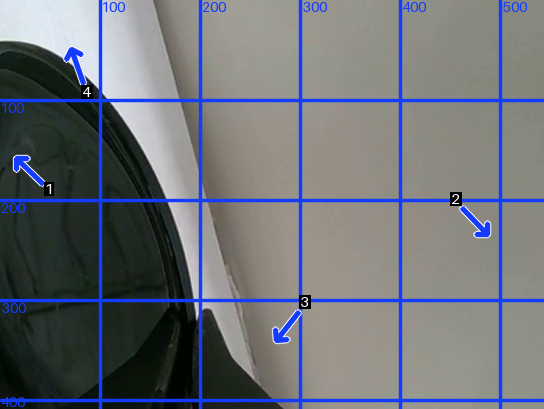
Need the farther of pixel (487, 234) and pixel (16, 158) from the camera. Pixel (487, 234).
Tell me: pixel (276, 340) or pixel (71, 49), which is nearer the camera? Pixel (71, 49).
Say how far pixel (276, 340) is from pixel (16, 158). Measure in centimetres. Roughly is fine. Around 40 cm.
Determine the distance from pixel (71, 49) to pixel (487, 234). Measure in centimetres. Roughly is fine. Around 34 cm.
